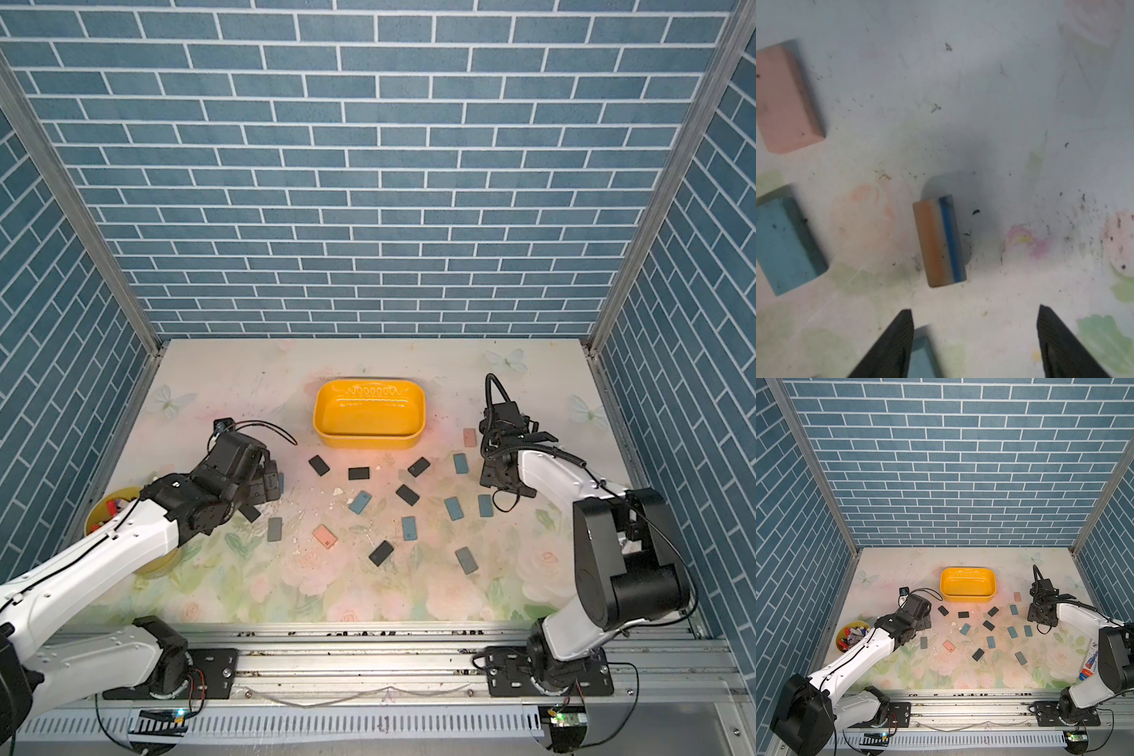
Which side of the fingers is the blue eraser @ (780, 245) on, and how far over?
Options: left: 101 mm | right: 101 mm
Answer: left: 101 mm
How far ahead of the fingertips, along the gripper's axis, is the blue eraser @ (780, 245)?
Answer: 26 mm
